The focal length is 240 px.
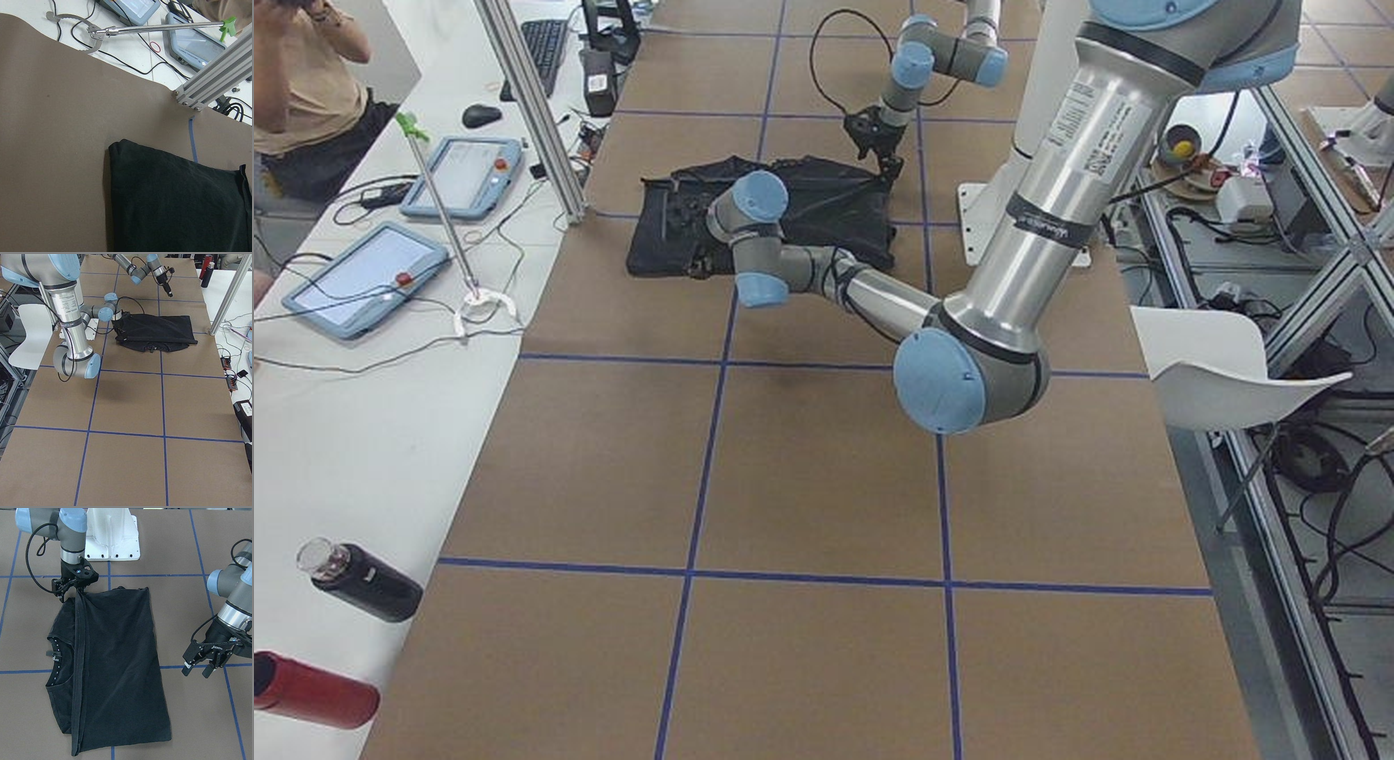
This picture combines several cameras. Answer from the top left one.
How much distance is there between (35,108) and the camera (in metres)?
0.320

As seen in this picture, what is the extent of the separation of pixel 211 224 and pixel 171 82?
443mm

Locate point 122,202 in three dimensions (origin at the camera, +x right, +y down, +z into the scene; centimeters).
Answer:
(-0.5, 10.0, 31.8)

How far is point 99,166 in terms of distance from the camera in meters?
0.331

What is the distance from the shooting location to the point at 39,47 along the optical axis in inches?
14.69

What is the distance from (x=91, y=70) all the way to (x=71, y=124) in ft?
0.388

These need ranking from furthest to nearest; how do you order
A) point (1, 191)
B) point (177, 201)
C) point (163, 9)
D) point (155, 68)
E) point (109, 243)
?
point (163, 9) > point (155, 68) > point (177, 201) > point (109, 243) > point (1, 191)

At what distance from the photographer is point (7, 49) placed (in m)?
0.339

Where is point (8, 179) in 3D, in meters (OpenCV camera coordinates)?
(-0.129, 0.059, 0.260)

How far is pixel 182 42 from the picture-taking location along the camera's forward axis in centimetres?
83.9

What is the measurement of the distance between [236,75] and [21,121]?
14.00 inches

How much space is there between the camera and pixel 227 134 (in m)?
0.545

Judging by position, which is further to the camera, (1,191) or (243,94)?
(243,94)

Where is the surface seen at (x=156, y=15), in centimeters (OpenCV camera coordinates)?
(10.8, -38.9, 87.4)

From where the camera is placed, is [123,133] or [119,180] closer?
[119,180]

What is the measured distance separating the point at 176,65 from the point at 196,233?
55.0cm

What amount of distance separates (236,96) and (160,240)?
73.3cm

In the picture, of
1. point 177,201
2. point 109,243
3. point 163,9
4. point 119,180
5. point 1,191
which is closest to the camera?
point 1,191

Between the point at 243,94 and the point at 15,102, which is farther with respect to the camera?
the point at 243,94

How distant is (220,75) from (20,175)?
359 mm

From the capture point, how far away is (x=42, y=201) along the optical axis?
0.885ft

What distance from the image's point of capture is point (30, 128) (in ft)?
0.993

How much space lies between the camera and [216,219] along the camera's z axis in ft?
1.308
